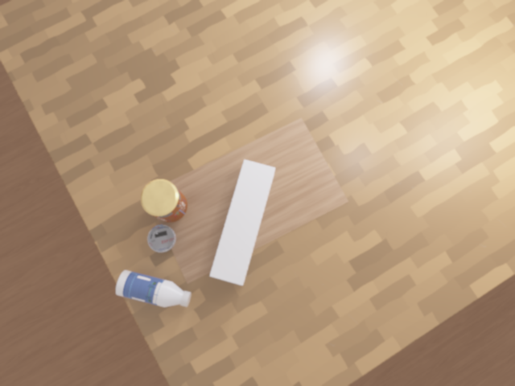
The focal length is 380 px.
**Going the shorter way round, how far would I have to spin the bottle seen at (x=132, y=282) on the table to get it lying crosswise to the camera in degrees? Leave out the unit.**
14

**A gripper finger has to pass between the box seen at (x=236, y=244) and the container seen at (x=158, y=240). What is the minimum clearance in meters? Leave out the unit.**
0.10

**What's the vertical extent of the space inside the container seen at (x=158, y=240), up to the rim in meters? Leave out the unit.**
0.02

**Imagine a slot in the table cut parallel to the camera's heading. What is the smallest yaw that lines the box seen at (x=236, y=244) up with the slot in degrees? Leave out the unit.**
16

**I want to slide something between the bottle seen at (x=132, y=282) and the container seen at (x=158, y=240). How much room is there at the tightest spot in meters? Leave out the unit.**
0.05

